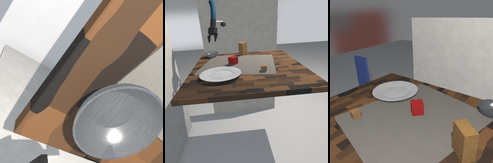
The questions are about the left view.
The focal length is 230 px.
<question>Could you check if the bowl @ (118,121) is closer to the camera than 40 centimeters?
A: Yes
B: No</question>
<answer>A</answer>
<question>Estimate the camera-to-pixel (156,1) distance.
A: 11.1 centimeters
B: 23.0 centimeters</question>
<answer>B</answer>
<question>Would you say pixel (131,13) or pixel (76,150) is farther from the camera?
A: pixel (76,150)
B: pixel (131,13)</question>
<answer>A</answer>
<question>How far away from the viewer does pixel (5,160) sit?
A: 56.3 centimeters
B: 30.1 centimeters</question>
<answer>A</answer>
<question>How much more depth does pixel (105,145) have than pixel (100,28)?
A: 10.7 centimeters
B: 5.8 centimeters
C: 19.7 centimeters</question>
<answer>B</answer>
